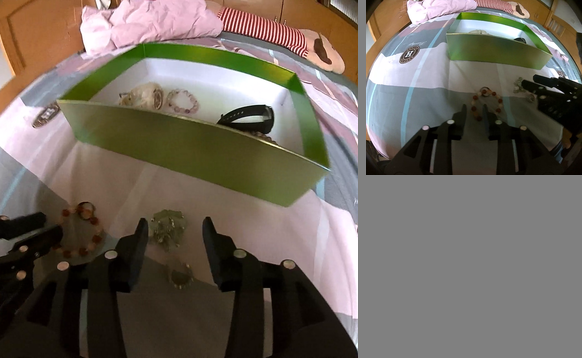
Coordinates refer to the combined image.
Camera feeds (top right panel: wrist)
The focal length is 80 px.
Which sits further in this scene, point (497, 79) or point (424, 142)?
point (497, 79)

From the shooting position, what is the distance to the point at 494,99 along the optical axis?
0.489ft

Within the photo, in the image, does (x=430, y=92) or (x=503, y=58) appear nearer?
(x=430, y=92)

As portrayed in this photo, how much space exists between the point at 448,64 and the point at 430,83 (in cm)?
5.8

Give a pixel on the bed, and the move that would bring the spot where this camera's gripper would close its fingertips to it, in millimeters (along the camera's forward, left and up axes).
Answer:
(413,80), offset (21, 138, 46)

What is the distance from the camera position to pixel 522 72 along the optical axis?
18.8cm

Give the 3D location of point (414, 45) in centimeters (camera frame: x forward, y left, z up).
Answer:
(21.1, 21.1, 14.0)

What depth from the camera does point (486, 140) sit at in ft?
0.373

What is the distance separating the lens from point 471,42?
14.1 cm

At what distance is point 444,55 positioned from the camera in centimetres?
18.4

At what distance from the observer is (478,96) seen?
0.489ft

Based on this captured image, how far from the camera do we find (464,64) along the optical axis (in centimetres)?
18.2

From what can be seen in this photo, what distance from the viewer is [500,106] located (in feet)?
0.471

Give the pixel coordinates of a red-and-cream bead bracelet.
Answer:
(486, 104)

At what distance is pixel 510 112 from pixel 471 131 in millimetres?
78

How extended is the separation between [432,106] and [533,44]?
35.4cm

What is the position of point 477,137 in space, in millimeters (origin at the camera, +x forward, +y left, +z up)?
(115, -5, -84)

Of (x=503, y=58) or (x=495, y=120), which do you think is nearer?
(x=495, y=120)

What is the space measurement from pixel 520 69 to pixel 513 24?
22.0cm
